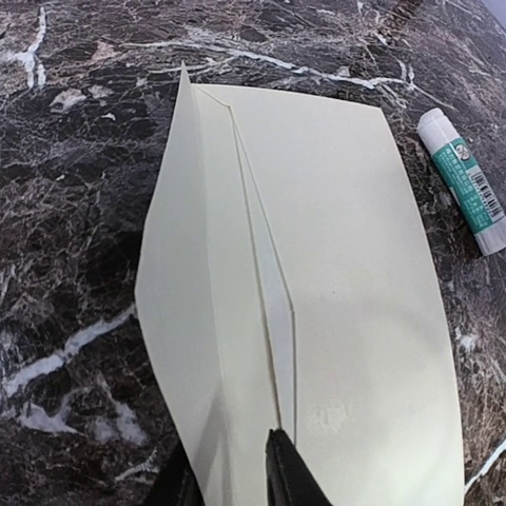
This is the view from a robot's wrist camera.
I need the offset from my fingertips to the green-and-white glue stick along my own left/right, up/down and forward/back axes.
Right by 4.8 in, up by 2.6 in, forward by 4.4 in

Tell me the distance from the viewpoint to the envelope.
Around 5.3 in

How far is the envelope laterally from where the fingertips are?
Right by 0.8 in

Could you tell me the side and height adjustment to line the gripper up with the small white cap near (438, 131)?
Right by 4.5 in, up by 3.2 in

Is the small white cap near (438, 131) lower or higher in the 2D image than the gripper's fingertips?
Higher

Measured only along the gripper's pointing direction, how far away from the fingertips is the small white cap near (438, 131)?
Around 4.8 in

